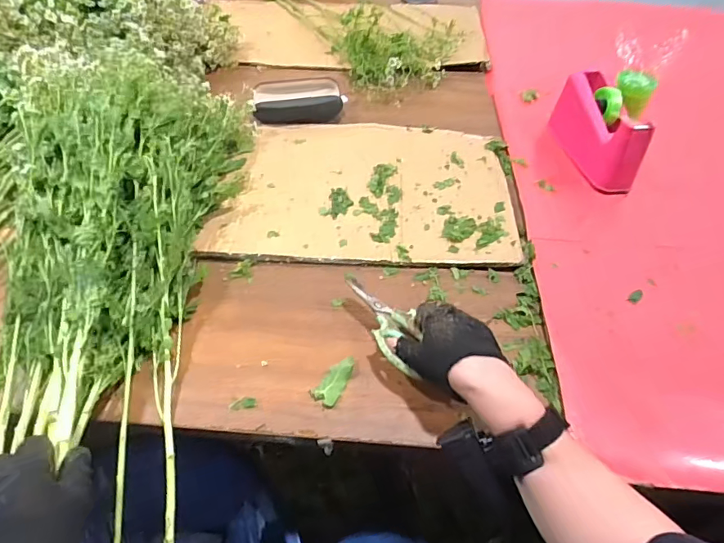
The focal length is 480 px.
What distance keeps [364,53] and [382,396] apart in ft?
2.41

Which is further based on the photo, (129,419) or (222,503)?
(222,503)

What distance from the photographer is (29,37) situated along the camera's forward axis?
83.8cm

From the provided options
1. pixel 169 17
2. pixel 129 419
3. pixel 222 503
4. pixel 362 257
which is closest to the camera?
pixel 129 419

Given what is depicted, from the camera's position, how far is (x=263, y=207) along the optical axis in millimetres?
722

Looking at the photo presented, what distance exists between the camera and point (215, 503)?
1.03 m

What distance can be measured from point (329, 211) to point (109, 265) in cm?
30.6

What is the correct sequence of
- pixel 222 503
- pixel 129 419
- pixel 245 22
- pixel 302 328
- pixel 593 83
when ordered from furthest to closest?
pixel 245 22, pixel 222 503, pixel 593 83, pixel 302 328, pixel 129 419

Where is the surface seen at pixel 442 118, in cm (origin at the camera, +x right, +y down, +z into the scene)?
(15.5, -29.5, 92.3)

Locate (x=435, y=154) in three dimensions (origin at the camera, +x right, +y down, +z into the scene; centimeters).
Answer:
(12.5, -19.9, 81.3)

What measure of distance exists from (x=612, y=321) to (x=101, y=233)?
61.5 cm

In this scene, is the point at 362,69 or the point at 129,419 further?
the point at 362,69

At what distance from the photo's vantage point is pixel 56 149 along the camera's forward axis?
64.1 centimetres

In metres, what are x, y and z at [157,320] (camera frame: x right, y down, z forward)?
(-0.239, 0.057, 0.558)

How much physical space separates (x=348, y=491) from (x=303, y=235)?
716 mm

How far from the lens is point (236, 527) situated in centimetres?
88.8

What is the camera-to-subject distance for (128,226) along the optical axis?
23.80 inches

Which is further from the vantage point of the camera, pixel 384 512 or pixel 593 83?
pixel 384 512

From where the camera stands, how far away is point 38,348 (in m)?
0.51

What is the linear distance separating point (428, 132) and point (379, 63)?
0.703ft

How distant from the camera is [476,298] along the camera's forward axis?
62.9 centimetres

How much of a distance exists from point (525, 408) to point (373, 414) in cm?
16.9

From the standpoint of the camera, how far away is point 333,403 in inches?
20.66
